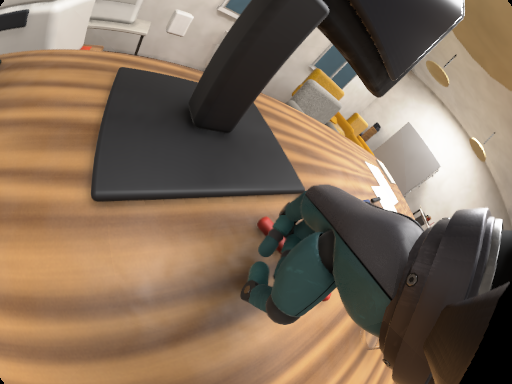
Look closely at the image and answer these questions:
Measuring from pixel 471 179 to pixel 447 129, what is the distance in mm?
1291

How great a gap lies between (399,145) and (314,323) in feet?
13.402

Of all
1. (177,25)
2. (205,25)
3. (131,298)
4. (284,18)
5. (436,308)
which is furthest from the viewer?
(205,25)

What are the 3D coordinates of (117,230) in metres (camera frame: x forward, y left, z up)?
(0.119, 0.107, -0.030)

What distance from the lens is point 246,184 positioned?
0.714 ft

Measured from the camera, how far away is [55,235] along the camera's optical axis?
82 mm

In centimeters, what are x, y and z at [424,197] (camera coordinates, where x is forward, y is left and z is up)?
(325.2, -396.3, -12.9)

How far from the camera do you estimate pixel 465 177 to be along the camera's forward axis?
240.3 cm

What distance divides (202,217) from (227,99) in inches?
5.13

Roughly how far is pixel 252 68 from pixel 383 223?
0.185 meters

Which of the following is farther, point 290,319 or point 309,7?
point 309,7

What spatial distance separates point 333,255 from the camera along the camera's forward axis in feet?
0.230

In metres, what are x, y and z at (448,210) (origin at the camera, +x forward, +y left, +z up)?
(2.762, -4.414, -0.424)

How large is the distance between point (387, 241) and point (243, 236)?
0.152 m

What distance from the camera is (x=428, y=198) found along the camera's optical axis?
10.408 feet

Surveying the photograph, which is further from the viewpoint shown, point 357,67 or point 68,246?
point 357,67

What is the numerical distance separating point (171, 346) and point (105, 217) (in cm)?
10.9

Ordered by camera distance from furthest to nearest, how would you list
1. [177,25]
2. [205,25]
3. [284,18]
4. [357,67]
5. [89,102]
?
[205,25]
[177,25]
[357,67]
[89,102]
[284,18]

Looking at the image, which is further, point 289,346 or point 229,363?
point 289,346

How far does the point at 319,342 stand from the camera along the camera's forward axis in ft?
0.523

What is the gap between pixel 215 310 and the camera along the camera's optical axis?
13.0 centimetres

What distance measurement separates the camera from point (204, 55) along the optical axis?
6.391ft

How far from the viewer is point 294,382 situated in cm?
11.6
